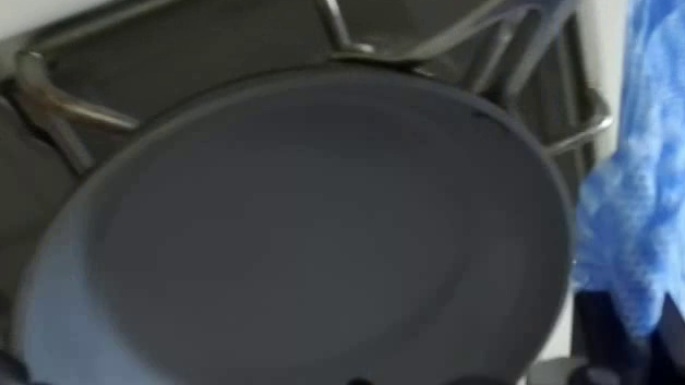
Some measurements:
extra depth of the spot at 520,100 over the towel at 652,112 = 221 mm
